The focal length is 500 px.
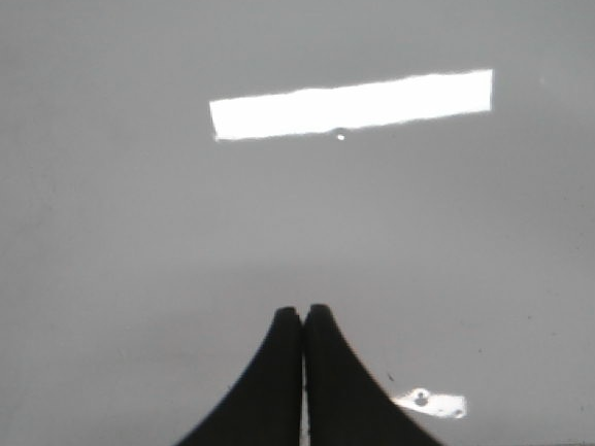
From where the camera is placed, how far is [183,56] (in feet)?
0.846

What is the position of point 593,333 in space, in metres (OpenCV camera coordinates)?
(0.121, 0.045, 0.209)

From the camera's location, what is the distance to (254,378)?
8.4 centimetres

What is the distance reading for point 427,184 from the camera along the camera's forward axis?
0.232 metres

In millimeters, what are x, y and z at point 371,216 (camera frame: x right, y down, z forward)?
(34, -3, 230)

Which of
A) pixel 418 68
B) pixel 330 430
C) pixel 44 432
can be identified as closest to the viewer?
pixel 330 430

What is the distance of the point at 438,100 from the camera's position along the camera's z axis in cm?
24.2

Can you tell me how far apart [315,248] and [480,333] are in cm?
7.8

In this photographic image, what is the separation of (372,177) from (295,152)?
0.039m

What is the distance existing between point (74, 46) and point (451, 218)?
209 mm

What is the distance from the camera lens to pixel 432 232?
0.741 ft

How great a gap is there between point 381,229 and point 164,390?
0.380 feet

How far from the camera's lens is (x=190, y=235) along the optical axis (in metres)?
0.233

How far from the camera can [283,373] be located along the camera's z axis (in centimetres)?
8.5

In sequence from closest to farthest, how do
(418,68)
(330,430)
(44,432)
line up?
(330,430)
(44,432)
(418,68)

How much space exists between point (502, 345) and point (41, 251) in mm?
207

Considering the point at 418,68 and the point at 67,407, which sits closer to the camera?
the point at 67,407

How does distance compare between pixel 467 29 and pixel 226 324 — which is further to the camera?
pixel 467 29

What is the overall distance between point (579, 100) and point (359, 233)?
0.401 feet

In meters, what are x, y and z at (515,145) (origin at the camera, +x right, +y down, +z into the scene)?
(0.101, -0.036, 0.234)

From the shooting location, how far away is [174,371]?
0.713ft

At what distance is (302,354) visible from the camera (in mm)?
91
